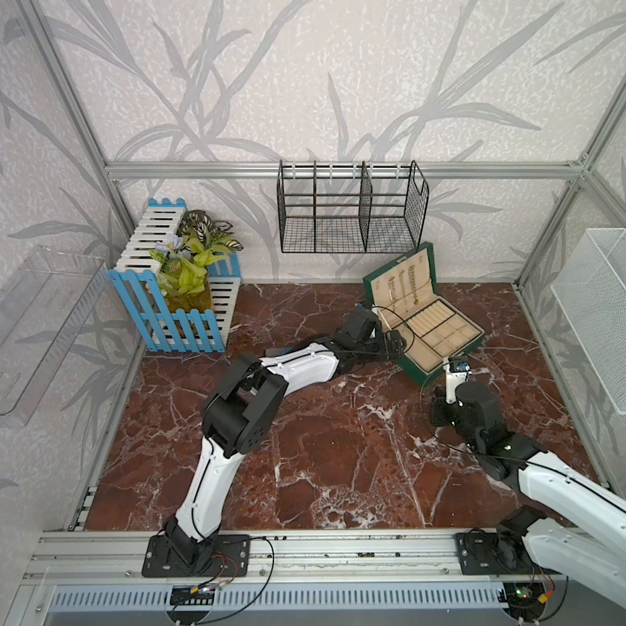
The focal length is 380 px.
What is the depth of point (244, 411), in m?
0.567
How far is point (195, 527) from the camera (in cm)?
62.3
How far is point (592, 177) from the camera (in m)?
0.934
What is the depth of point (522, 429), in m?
0.922
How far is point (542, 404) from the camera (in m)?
0.965
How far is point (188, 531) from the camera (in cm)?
63.5
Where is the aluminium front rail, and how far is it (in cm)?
(84, 557), 76.3 cm
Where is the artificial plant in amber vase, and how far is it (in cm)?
(185, 262), 89.9 cm
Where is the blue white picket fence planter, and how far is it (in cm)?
(135, 279), 86.7 cm
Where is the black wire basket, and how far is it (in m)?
(324, 208), 1.078 m
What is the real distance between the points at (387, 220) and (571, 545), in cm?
84.7
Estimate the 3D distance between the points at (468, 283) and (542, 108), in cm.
51.3
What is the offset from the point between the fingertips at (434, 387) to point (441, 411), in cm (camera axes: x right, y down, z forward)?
-1.5, 2.9, -9.9
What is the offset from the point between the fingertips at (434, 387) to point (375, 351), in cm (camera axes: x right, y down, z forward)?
-12.9, -7.7, 2.2
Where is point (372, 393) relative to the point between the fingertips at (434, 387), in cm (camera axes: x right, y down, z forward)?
-12.4, 3.8, 12.4
